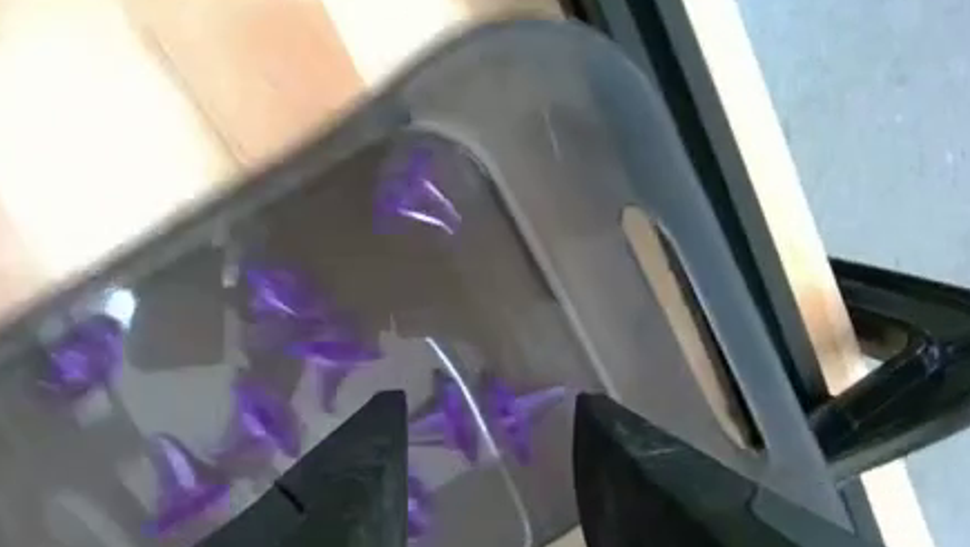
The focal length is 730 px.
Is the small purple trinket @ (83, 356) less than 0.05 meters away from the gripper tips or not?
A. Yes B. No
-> B
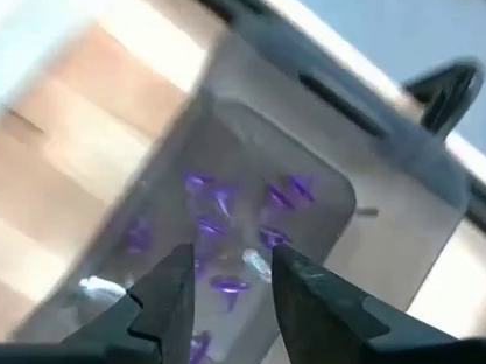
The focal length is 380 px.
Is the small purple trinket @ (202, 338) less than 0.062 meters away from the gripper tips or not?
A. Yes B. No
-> B
